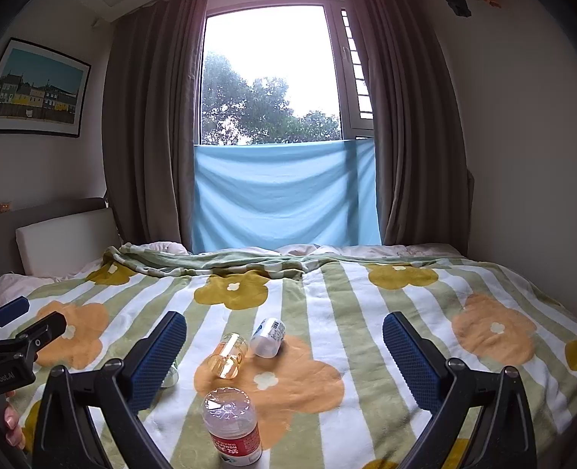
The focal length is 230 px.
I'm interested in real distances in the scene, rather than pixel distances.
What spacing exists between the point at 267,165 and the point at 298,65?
0.695 metres

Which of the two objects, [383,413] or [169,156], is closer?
[383,413]

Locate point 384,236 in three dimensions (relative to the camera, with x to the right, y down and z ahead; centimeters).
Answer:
(51.3, 0.4, 118.1)

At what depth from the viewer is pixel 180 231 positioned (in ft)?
3.840

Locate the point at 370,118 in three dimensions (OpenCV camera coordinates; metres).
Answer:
(0.482, -0.686, 1.200)

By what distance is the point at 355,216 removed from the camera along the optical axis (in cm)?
130.6

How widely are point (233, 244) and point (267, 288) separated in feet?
2.153

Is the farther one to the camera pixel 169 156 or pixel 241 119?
pixel 241 119

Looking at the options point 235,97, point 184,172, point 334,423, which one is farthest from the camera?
point 235,97

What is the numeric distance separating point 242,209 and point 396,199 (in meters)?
0.824

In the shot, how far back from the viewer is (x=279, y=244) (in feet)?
4.326

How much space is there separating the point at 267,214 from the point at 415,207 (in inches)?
31.93

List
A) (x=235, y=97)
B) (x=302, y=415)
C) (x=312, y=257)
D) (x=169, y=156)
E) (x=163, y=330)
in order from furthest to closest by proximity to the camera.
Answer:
(x=235, y=97)
(x=169, y=156)
(x=312, y=257)
(x=302, y=415)
(x=163, y=330)

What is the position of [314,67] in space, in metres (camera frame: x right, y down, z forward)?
(0.168, -1.041, 1.175)

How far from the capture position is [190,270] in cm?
83.7

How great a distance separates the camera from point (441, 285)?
0.567m

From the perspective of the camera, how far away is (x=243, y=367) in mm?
398

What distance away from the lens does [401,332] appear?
9.1cm

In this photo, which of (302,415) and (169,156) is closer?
(302,415)

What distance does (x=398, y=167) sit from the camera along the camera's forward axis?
1.039 m

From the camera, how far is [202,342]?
471 millimetres

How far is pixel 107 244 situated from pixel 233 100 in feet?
3.539

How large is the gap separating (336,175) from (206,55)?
1.162 meters
